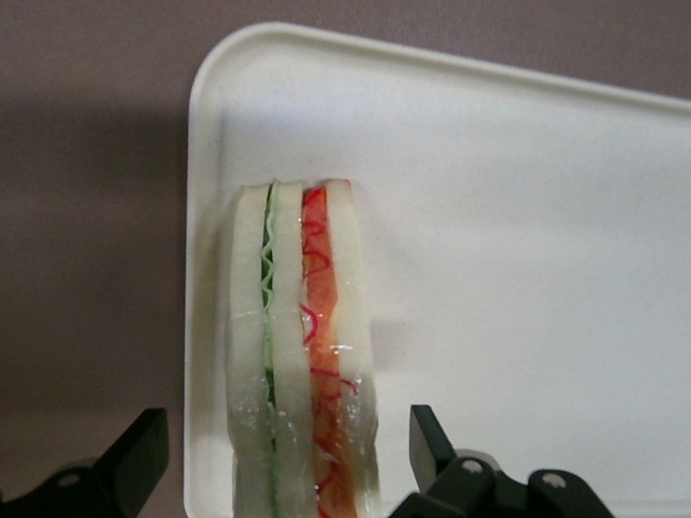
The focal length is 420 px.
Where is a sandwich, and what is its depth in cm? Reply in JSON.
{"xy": [303, 357], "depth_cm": 14.1}
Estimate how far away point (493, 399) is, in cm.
23.6
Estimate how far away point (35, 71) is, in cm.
15.7
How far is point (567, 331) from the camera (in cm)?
22.6
